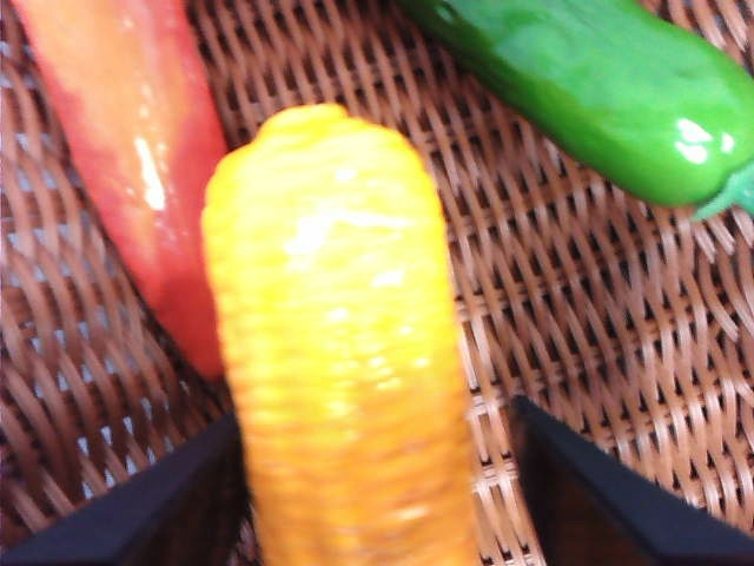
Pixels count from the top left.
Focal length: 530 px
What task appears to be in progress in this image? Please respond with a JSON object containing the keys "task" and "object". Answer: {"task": "picking up or placing an item with a gripper", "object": "yellow corn cob"}
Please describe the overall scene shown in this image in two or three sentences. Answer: A shiny yellow corn cob lies between two dark gripper fingers, above a brown woven wicker surface. A glossy red-orange vegetable-like item is on the left, and a glossy green one with a green stem is at the upper right. The image is slightly blurred, particularly around the corn and the gripper.
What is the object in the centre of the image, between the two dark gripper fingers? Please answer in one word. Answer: Corn
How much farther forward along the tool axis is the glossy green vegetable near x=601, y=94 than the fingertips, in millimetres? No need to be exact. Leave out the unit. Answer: 11
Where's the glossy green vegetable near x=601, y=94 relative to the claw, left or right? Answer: right
